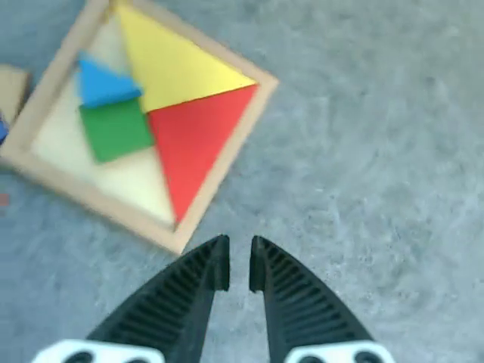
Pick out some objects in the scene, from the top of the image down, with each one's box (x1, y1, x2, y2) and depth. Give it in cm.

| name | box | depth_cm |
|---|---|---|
| wooden puzzle tray | [0, 0, 278, 253] | 20.1 |
| yellow triangle block | [116, 4, 256, 112] | 20.4 |
| blue triangle block | [79, 54, 142, 108] | 19.3 |
| wooden block | [0, 64, 29, 126] | 19.7 |
| red triangle block | [147, 85, 257, 221] | 20.4 |
| green square block | [79, 99, 154, 163] | 19.9 |

